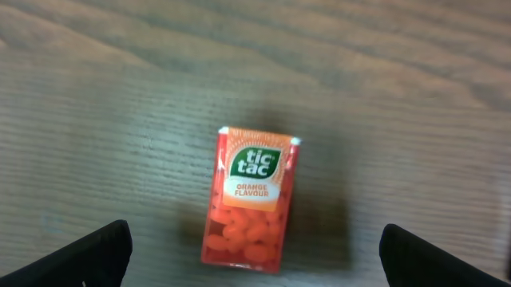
how far is the framed orange box near (251, 198) in front of gripper along the direction its pointing
Use a full sentence.
Moving straight along its axis, the tool tip reaches the level of the framed orange box near (251, 198) after 2.1 centimetres.
